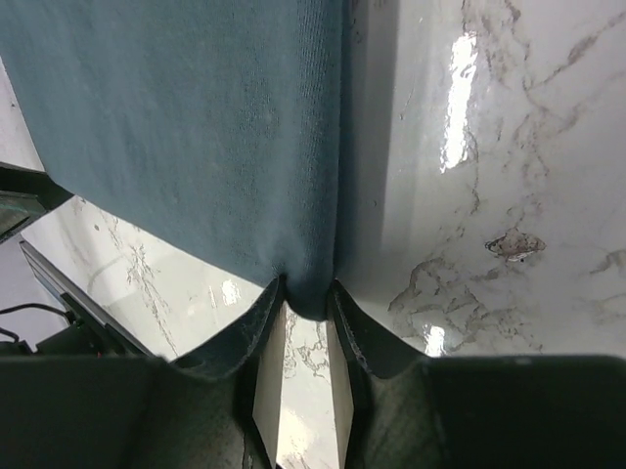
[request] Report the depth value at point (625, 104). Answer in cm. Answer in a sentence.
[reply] The camera is 7.3 cm from point (625, 104).
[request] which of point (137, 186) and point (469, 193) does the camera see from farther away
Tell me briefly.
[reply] Looks like point (137, 186).
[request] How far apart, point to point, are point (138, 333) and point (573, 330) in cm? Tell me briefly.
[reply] Estimated: 39.5 cm.
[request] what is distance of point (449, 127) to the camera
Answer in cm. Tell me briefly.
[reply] About 9.6 cm from the camera.
